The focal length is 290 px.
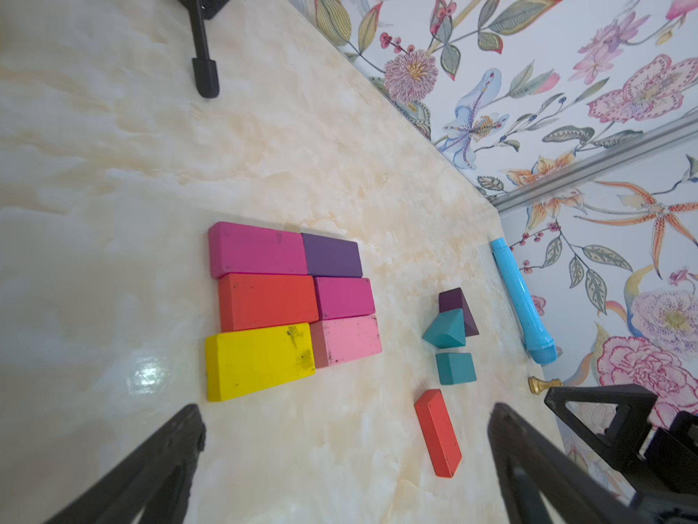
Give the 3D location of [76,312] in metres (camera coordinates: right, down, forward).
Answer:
(-0.113, 0.020, 0.122)

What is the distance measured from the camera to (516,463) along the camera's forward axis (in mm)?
83

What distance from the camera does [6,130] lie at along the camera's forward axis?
0.121m

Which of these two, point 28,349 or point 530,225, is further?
point 530,225

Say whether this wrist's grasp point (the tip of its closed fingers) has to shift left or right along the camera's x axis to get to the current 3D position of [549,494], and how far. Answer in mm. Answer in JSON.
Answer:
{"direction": "right", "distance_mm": 47}

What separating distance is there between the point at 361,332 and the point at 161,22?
240 mm

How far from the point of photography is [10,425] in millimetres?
102

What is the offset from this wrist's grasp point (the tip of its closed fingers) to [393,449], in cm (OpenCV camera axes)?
(3.5, 9.0, 13.8)

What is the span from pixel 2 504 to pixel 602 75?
2.414 feet

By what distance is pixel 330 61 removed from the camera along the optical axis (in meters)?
0.339

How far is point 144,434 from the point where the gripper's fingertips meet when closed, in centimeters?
9.5

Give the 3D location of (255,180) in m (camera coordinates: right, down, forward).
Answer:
(-0.067, -0.055, 0.210)

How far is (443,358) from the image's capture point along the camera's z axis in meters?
0.316

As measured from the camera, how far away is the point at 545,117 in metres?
0.544

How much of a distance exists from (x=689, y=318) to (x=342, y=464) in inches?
27.68

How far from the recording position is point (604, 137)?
601 millimetres

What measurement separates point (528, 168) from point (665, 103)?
22.9 cm

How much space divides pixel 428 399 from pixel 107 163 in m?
0.280

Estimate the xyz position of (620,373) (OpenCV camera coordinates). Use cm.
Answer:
(53.0, 20.2, 58.0)

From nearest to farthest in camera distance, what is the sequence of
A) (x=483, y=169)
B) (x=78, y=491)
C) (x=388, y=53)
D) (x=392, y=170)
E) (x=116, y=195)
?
(x=78, y=491)
(x=116, y=195)
(x=392, y=170)
(x=388, y=53)
(x=483, y=169)

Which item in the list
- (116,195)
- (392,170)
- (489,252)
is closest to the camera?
(116,195)

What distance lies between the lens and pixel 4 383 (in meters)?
0.103

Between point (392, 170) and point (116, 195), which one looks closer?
point (116, 195)

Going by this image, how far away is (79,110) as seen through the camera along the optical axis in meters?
0.142

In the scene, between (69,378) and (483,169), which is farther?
(483,169)

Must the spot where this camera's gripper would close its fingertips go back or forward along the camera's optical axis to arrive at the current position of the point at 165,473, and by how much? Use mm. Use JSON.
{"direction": "back", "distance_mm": 18}

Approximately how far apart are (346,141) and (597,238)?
2.109ft
